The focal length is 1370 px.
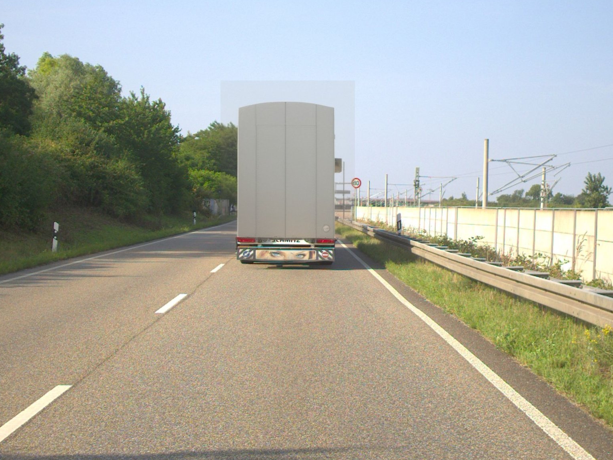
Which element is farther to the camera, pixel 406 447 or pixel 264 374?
pixel 264 374

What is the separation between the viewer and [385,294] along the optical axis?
2449 cm

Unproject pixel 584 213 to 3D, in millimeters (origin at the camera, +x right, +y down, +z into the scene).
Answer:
(12006, -708, 59189)

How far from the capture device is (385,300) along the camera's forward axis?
23041 millimetres

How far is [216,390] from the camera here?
11633mm

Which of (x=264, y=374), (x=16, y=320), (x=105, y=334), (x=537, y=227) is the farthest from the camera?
(x=537, y=227)

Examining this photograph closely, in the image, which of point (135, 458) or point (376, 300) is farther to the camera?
point (376, 300)

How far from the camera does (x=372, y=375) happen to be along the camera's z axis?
41.5 ft

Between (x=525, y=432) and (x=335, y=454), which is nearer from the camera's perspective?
(x=335, y=454)

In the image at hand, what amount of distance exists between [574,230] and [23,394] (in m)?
51.9

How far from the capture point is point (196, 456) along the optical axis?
8.47 m

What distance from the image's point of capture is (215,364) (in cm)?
1346

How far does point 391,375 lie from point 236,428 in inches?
135

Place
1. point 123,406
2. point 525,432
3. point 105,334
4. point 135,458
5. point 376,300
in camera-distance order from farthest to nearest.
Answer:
point 376,300 > point 105,334 > point 123,406 > point 525,432 > point 135,458

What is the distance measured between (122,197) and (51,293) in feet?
175

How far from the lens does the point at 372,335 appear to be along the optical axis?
1627 cm

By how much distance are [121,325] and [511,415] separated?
320 inches

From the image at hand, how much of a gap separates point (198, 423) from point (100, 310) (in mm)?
10075

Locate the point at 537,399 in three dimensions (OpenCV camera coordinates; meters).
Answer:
(1.86, 1.36, 11.10)

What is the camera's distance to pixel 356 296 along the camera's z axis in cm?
2401

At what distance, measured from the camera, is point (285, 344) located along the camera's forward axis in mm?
15209

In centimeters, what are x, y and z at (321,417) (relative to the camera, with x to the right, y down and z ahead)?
(11, 138, 1016)

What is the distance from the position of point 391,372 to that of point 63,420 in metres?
3.95
